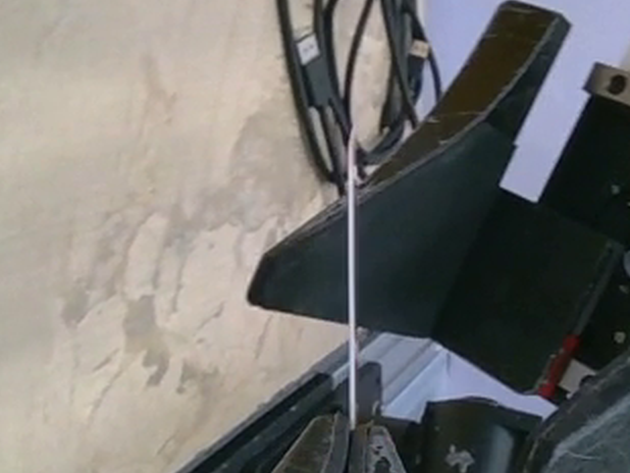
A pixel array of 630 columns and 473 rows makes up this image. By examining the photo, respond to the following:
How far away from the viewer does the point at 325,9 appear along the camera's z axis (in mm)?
552

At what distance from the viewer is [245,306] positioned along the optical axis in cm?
50.4

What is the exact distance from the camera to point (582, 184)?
251mm

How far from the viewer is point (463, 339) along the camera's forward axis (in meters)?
0.250

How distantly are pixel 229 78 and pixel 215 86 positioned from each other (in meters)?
0.016

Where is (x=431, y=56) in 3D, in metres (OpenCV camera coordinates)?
(0.097, -0.147, 0.722)

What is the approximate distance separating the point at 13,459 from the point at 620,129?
256mm

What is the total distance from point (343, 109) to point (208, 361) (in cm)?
19.7

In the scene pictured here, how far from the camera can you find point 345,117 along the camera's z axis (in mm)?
572

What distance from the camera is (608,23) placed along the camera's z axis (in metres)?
0.731

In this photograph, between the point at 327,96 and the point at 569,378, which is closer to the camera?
the point at 569,378

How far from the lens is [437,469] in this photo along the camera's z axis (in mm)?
515

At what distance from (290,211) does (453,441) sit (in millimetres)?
172

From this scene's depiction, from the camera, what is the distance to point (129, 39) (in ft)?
1.290

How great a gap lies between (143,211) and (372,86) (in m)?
0.277

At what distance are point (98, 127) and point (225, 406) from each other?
0.184 metres

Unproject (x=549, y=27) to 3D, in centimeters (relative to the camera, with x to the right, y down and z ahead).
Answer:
(6.7, -5.9, 24.6)

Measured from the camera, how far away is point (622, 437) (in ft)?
0.531

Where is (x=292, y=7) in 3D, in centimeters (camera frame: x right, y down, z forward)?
(-1.1, -13.2, 52.1)
